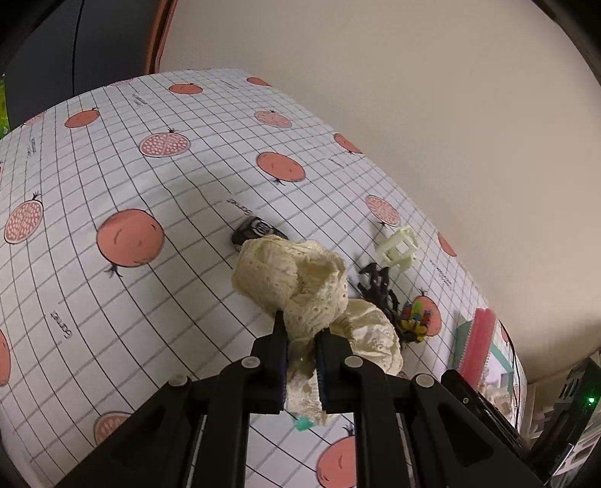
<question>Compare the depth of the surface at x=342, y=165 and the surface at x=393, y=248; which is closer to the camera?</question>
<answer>the surface at x=393, y=248</answer>
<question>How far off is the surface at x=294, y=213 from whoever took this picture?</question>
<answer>about 27.2 centimetres</answer>
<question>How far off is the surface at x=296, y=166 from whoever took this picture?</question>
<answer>about 32.8 centimetres</answer>
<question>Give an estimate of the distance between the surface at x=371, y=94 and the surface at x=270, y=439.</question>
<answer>about 60.1 centimetres</answer>
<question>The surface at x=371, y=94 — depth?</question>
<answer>about 43.1 centimetres</answer>
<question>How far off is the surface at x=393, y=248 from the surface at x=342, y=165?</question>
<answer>about 18.1 centimetres</answer>
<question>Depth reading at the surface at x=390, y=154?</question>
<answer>about 46.4 centimetres</answer>
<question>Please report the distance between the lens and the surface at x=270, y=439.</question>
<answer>about 13.2 centimetres</answer>
